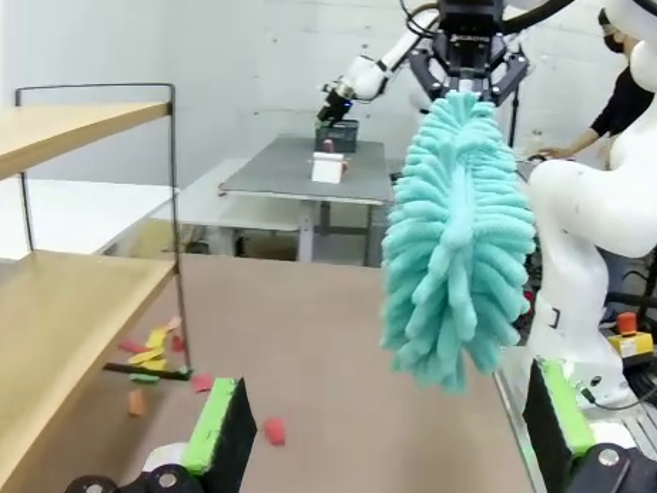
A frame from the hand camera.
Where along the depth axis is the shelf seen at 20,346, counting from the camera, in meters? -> Depth: 0.383 m.
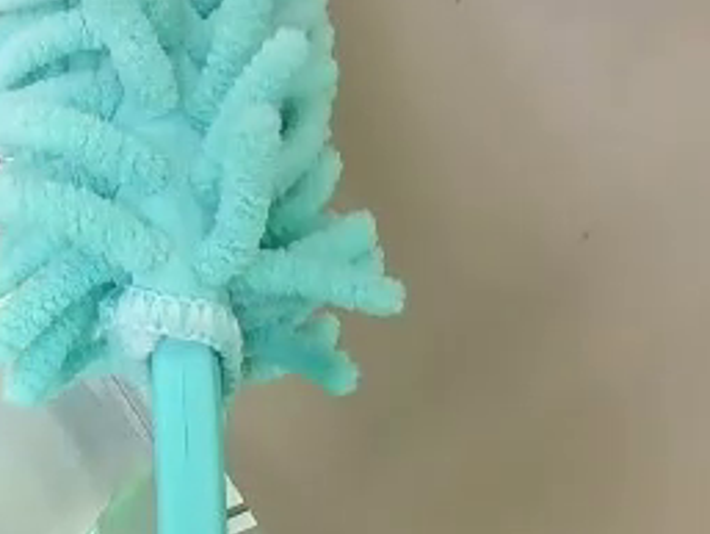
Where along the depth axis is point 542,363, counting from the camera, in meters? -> Depth: 0.410 m.
